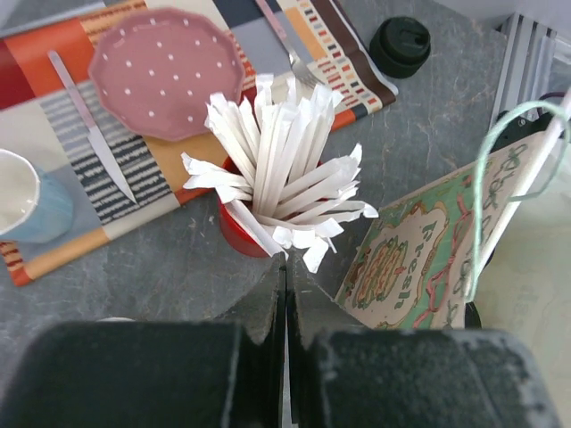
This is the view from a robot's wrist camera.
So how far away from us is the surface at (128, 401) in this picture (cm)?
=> about 3.0 cm
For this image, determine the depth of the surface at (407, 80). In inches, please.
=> about 22.0 in
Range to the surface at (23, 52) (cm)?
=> about 44.9 cm
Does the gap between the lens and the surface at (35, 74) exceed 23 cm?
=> yes
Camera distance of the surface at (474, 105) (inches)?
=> about 22.6 in
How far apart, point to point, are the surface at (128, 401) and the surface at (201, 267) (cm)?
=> about 42.9 cm
